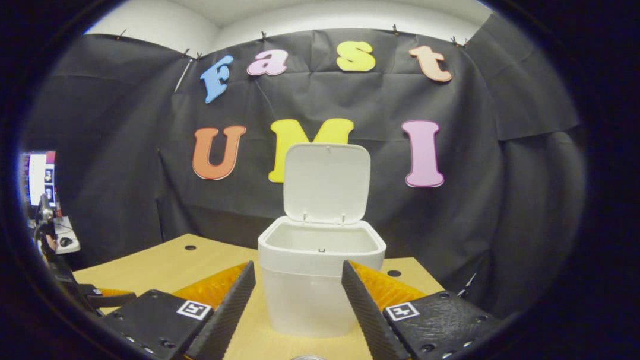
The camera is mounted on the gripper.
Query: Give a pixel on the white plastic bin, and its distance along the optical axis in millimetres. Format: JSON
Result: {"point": [319, 282], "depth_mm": 245}
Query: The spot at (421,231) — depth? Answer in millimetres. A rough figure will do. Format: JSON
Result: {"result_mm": 695}
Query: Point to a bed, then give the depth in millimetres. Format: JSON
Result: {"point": null, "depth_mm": null}
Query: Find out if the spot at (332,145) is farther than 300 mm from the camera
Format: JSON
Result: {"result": true}
